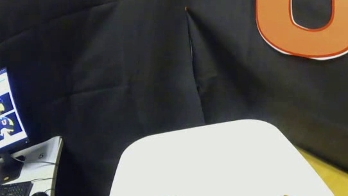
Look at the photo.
Is pixel (113, 174) farther from the camera than pixel (327, 102), or is it the other way around?
Answer: pixel (113, 174)
Who's farther from the camera here, pixel (68, 126) or pixel (307, 52)?
Answer: pixel (68, 126)
Depth to pixel (63, 86), please. [millimetres]
Answer: 715 mm
Would pixel (157, 84) be farther from the viewpoint than pixel (248, 45)? Reply YES or NO.
Answer: YES
